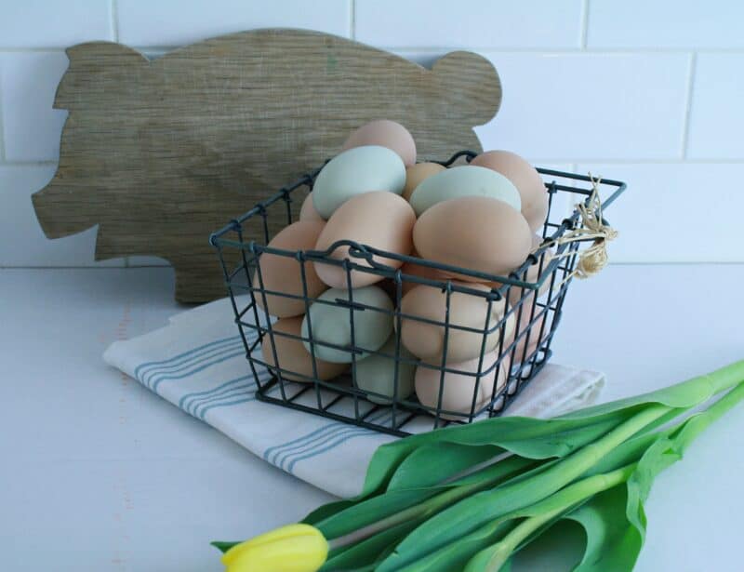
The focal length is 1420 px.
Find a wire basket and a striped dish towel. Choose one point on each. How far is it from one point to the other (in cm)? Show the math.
Wire basket: pixel (391, 407), depth ≈ 74.4 cm
Striped dish towel: pixel (285, 432), depth ≈ 71.8 cm
Gap across the image ≈ 5.5 cm
Depth gap = 74.4 - 71.8 = 2.6 cm
Total distance = √(gap across the image² + depth gap²) = √(5.5² + 2.6²) = 6.1 cm
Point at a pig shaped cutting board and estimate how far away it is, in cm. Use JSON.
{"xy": [233, 133], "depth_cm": 87.5}
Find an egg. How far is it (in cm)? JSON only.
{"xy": [473, 235], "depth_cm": 67.2}
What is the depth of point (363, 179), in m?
0.727
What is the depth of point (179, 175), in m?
0.876
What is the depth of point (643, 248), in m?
0.971
